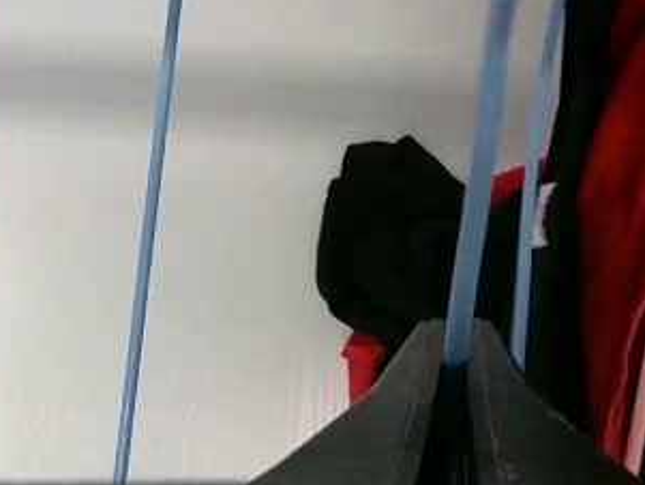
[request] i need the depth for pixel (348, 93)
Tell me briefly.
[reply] Looks like 55.4 cm.
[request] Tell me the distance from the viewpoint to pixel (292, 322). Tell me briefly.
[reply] Looks like 53.4 cm.
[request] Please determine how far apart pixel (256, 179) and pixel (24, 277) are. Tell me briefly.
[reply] The distance is about 15.8 cm.
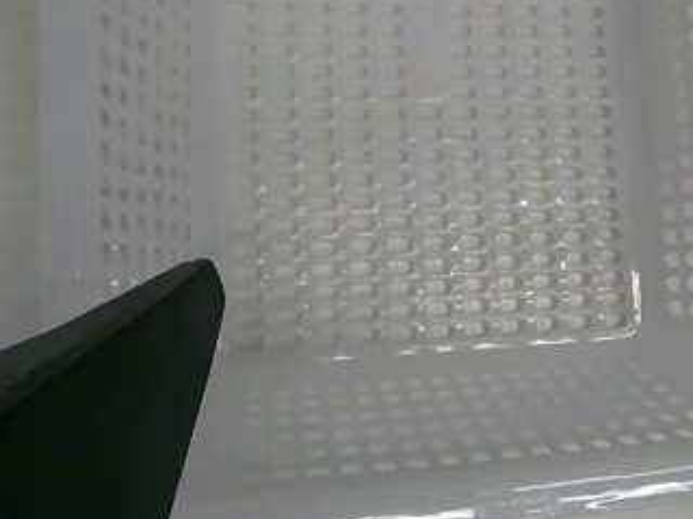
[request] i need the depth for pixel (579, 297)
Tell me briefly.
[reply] Looks like 37.1 cm.
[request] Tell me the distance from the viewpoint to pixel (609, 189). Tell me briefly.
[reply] Looks like 37.4 cm.
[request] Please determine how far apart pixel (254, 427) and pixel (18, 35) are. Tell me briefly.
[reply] The distance is about 19.0 cm.
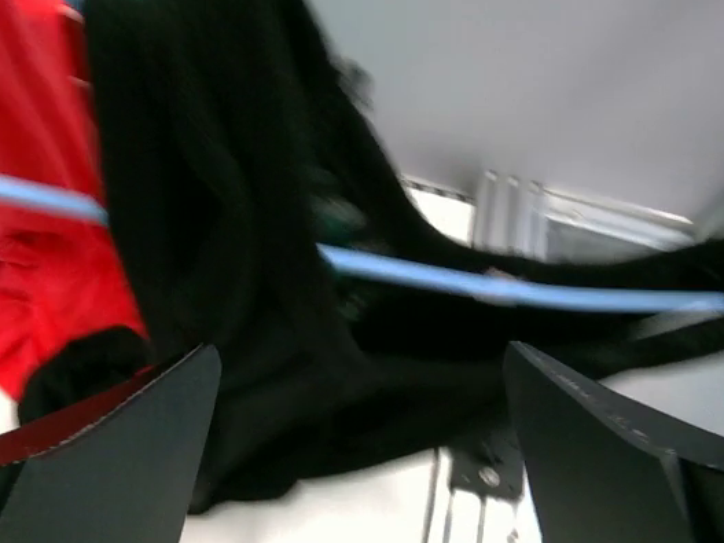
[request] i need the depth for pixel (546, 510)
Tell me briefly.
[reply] Looks like 11.7 cm.
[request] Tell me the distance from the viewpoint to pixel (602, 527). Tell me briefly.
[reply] Looks like 8.9 cm.
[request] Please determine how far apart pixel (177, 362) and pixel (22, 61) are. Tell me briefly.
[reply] The distance is about 23.5 cm.
